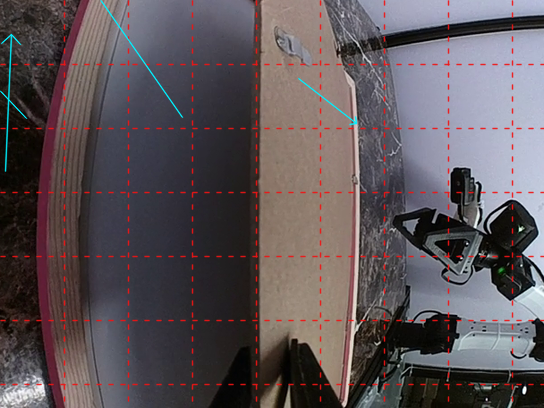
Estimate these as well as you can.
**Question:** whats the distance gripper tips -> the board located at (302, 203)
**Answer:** The fingertips are 5.4 centimetres from the board located at (302, 203).

